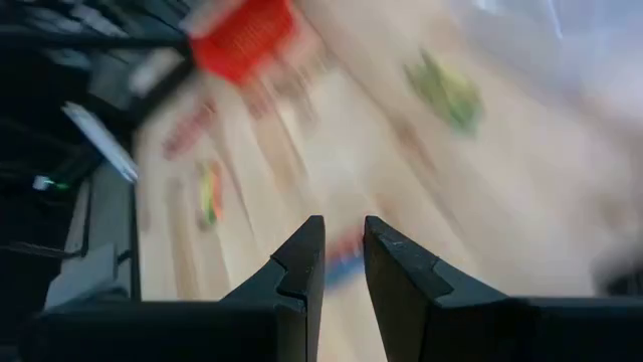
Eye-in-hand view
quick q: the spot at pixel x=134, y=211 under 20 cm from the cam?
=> no
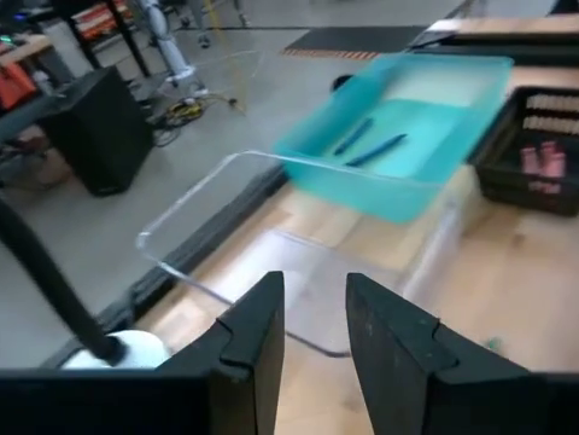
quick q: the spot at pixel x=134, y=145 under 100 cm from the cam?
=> no
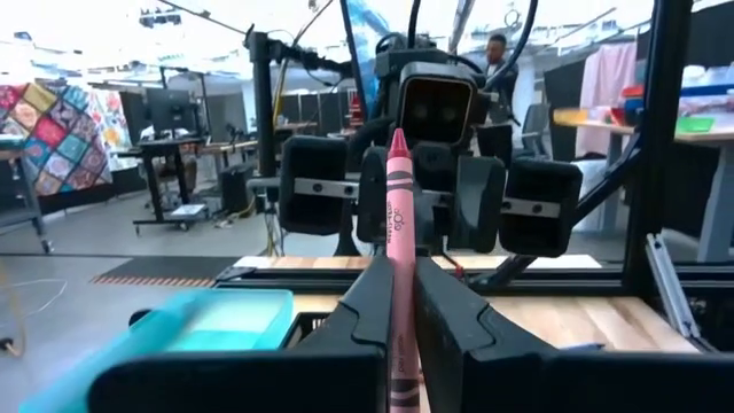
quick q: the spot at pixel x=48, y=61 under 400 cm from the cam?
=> no
